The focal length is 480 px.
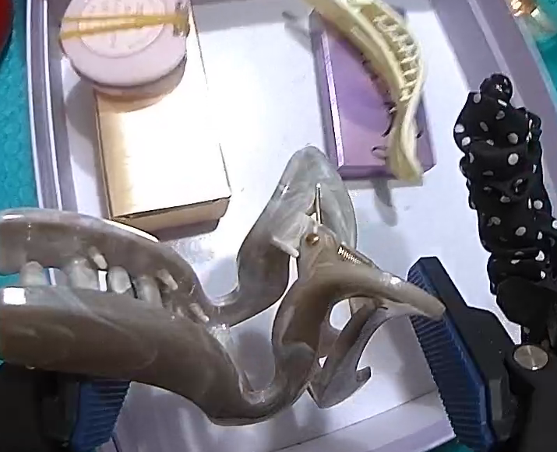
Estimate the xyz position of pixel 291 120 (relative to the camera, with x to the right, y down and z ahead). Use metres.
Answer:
(0.006, -0.049, 0.220)

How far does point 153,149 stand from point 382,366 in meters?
0.14

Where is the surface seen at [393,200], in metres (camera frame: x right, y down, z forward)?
(0.055, -0.011, 0.225)

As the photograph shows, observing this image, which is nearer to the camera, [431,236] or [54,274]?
[54,274]

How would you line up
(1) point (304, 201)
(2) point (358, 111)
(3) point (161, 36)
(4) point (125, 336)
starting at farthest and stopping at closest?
1. (2) point (358, 111)
2. (3) point (161, 36)
3. (1) point (304, 201)
4. (4) point (125, 336)

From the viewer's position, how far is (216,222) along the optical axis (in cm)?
20.3

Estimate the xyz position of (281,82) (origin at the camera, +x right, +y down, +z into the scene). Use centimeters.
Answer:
(0.2, -6.9, 22.2)

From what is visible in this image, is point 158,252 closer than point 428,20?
Yes

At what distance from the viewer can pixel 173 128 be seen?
168 mm

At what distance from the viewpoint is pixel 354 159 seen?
20.7 cm

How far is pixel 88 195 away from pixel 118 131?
43mm

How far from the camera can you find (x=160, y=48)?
0.16 m

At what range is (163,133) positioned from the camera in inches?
6.57

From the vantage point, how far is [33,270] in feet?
0.25

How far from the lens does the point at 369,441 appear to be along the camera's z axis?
175mm

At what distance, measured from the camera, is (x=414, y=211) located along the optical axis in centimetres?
22.6

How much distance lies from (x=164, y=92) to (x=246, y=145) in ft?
0.18

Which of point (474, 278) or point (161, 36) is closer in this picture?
point (161, 36)

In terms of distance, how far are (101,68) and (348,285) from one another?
0.12 metres

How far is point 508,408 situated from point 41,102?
166 millimetres

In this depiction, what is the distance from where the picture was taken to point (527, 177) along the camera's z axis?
0.397 feet

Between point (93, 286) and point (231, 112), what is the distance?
0.487ft

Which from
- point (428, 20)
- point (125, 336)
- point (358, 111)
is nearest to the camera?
point (125, 336)
